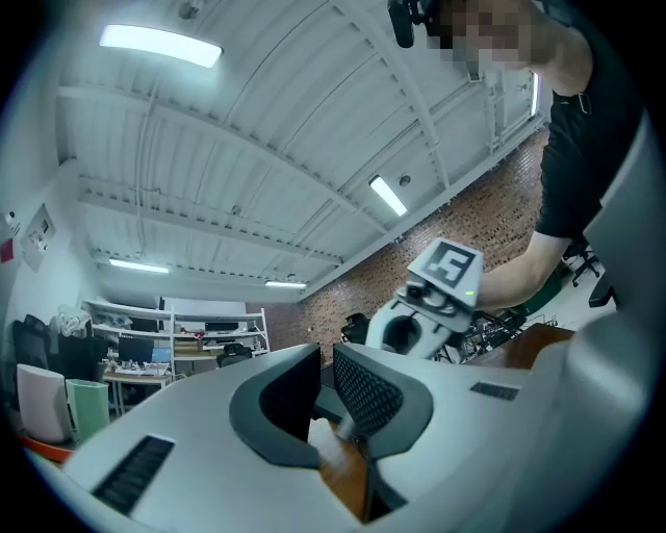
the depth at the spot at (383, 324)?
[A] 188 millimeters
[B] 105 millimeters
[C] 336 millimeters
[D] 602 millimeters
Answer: A
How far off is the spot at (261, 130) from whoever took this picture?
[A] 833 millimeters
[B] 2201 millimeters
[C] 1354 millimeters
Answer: C
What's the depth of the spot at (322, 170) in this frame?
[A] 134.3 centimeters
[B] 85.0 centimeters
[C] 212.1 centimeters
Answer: C
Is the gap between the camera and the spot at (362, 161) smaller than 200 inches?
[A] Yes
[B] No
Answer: A
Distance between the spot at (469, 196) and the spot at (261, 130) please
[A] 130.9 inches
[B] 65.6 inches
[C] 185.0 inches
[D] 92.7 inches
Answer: C
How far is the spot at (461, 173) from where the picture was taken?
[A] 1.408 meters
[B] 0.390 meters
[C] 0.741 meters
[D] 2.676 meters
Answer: D
